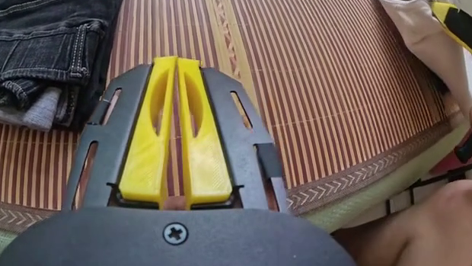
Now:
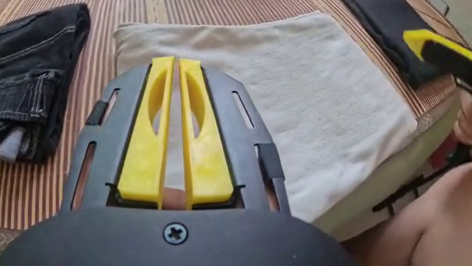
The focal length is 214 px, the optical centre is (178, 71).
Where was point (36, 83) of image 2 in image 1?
[76, 35]
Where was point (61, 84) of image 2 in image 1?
[105, 38]
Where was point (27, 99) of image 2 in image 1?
[64, 54]
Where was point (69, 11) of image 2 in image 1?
out of view
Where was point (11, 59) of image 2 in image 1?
[39, 5]
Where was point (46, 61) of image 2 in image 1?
[84, 9]
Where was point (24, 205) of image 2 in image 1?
[57, 181]
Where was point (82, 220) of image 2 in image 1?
on the gripper
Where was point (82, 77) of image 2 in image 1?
[127, 30]
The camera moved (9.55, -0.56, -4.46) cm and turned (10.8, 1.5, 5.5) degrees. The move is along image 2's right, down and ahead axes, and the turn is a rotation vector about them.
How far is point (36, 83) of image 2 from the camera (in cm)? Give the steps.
Match in image 1: (76, 35)
Lens distortion: too large to triangulate
Depth ≈ 33.6 cm
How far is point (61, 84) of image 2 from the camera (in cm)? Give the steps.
Match in image 1: (105, 38)
Lens distortion: too large to triangulate
Depth ≈ 37.0 cm
